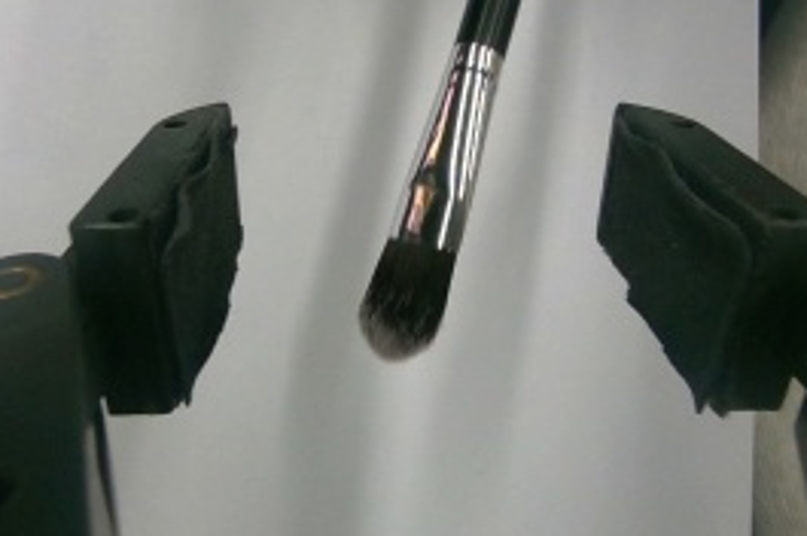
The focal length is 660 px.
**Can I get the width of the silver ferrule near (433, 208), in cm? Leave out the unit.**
1.2

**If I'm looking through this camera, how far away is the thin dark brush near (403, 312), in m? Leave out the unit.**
0.119

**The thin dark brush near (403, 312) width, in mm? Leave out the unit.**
14

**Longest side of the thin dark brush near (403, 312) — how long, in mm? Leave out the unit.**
22

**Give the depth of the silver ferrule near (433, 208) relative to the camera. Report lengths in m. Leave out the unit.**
0.127

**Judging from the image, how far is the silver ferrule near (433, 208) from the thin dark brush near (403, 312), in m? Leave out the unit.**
0.021

